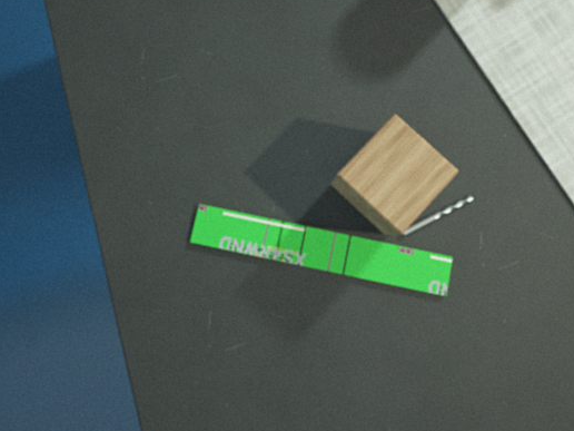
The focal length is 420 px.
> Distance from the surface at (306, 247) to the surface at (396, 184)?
7 cm
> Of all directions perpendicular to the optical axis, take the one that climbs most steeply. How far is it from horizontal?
3°
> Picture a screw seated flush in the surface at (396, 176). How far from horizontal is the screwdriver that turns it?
90°
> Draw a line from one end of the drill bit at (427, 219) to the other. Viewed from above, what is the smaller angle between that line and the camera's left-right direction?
27°
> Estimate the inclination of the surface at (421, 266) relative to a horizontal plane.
0°
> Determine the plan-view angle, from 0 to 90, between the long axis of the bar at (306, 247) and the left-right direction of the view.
12°
